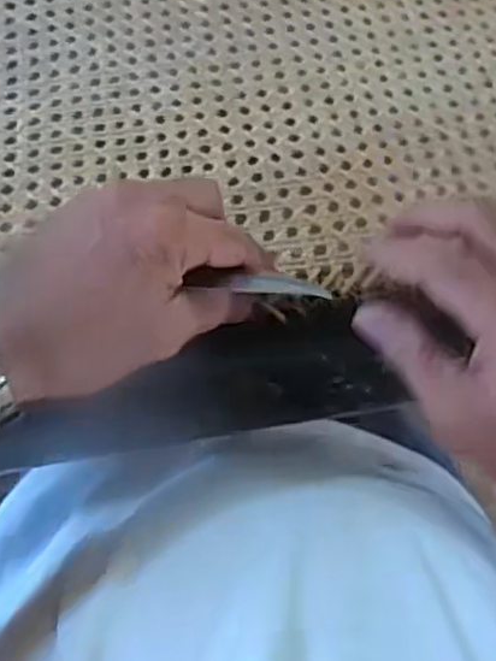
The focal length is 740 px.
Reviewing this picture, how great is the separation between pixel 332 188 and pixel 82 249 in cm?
16.5

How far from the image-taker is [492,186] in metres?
0.413

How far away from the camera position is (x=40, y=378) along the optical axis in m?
0.295

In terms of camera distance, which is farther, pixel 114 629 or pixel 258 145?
pixel 258 145

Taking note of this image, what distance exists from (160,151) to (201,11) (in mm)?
110

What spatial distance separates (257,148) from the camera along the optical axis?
419 mm

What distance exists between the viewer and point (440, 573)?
0.303m

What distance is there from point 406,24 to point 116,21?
0.614 ft

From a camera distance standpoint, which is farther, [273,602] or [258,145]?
[258,145]

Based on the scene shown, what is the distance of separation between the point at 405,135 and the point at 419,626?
0.268m

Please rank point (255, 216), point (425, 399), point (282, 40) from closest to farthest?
point (425, 399) → point (255, 216) → point (282, 40)

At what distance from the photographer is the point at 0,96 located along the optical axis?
1.452 ft

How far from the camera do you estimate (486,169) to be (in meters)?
0.415

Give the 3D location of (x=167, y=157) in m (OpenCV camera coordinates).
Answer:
(-0.046, -0.100, 0.416)

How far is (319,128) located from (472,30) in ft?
0.427

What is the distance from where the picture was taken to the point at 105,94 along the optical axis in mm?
437

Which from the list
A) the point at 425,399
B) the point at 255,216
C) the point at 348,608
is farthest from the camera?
the point at 255,216

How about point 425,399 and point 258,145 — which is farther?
point 258,145

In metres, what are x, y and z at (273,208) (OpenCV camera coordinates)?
(0.014, -0.068, 0.405)

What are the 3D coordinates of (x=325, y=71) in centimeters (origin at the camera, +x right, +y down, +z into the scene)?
(4.8, -16.0, 43.9)

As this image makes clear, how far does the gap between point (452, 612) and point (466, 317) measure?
11.5 cm

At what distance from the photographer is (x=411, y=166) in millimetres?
415

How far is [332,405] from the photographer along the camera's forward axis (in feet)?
1.352
